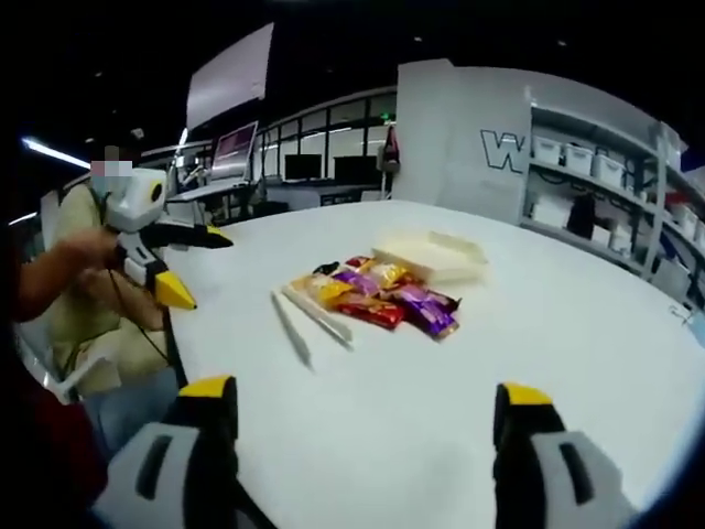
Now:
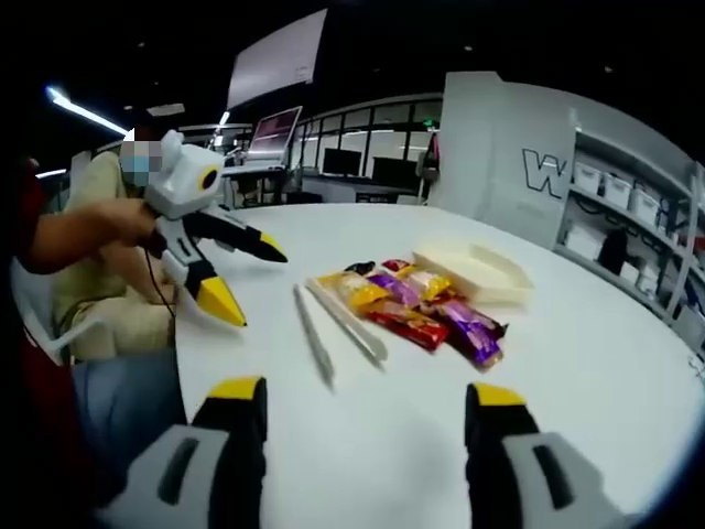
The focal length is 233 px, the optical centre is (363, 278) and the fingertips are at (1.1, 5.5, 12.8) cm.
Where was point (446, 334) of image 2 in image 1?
[403, 314]
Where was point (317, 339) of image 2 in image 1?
[295, 333]
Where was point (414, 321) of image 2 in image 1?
[374, 306]
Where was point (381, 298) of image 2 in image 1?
[346, 291]
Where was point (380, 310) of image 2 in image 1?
[345, 301]
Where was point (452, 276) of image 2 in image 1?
[407, 263]
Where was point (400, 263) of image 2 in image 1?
[362, 260]
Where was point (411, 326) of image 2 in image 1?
[372, 311]
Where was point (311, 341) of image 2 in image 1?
[290, 336]
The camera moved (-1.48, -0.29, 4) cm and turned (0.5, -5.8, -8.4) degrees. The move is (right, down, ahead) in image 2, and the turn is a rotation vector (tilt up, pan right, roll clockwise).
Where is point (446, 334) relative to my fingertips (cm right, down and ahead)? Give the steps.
Same point in image 1: (403, 314)
Lens distortion: too large to triangulate
Estimated depth ≈ 19.5 cm
Right of the camera ≈ 7.5 cm
Down from the camera ≈ 5.0 cm
From the fingertips = (right, down, depth) - fingertips = (7.5, 5.0, 19.5) - (1.1, 5.5, 12.8) = (6.4, -0.5, 6.7) cm
If I closed now, would that point be between the fingertips? no
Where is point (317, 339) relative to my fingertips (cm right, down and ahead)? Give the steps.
Same point in image 1: (295, 333)
Lens distortion: small
With the camera's turn undone = (295, 333) rotated by (-0.5, 5.8, 8.4) degrees = (313, 325)
Disparity in y = 325 - 339 = -14 px
Pixels from centre = 325 - 278 = 47 px
Depth = (focal length · move down - pixels from centre · move ahead) / disparity = (233 · (-0.29) - 47 · 4) / (-14) = (-67.57 - 188) / (-14) = -255.57 / (-14) = 18.3 cm
Right of the camera ≈ -3.7 cm
Down from the camera ≈ 5.1 cm
From the fingertips = (right, down, depth) - fingertips = (-3.7, 5.1, 18.3) - (1.1, 5.5, 12.8) = (-4.8, -0.4, 5.5) cm
If I closed now, would that point be between the fingertips? no
